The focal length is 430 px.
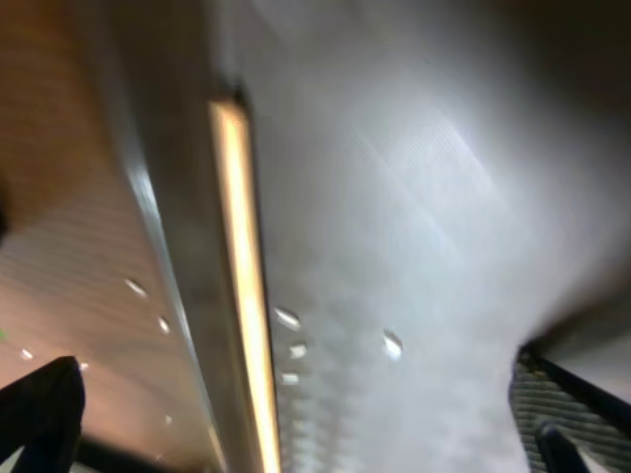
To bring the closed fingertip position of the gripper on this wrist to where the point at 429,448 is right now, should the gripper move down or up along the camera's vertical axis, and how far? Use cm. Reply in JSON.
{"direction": "down", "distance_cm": 3.6}

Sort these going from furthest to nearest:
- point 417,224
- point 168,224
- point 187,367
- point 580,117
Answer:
1. point 187,367
2. point 168,224
3. point 417,224
4. point 580,117

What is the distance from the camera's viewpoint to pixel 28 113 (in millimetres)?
100

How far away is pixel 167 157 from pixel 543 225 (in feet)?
0.251

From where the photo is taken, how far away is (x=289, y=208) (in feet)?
0.300

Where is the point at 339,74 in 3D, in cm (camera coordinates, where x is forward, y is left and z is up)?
(6.8, -0.4, 2.6)

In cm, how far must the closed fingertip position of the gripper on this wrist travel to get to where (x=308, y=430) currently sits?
8.2

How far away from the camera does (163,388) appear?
0.190 metres

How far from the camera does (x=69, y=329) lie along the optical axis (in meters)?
0.181

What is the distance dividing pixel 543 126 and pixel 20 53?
10.2cm

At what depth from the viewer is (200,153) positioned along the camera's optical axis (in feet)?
0.293

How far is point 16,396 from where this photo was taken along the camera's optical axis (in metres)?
0.072

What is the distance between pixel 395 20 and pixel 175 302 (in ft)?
0.351

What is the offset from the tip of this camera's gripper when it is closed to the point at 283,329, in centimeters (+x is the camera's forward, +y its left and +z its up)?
(2.9, 0.6, 0.7)

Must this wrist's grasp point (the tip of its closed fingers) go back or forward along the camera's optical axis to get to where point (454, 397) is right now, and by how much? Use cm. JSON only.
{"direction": "forward", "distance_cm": 2.4}

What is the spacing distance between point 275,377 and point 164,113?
0.317 ft

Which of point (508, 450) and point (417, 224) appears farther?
point (508, 450)

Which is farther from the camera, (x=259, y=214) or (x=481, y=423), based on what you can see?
(x=481, y=423)

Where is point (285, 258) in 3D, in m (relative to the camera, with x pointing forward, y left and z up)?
(0.102, 0.007, -0.005)

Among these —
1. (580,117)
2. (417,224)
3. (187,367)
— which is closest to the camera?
(580,117)

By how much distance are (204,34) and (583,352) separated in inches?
3.86

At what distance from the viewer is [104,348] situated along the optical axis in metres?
0.183

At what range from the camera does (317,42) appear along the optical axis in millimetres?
66

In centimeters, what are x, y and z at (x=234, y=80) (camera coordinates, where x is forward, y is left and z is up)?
(7.5, 1.4, 2.8)

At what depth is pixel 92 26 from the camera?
0.257ft

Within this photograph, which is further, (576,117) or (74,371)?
(74,371)

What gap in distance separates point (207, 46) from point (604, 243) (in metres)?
0.076
